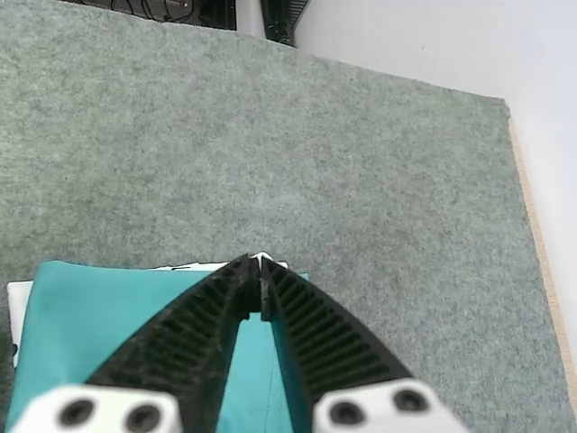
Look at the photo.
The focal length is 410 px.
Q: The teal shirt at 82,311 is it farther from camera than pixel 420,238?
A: No
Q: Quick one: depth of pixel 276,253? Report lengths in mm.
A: 315 millimeters
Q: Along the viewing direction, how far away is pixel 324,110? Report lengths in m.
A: 0.372 meters
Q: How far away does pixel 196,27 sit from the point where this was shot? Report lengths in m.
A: 0.354 meters
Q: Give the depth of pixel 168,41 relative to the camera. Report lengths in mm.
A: 341 millimeters
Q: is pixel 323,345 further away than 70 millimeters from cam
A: Yes
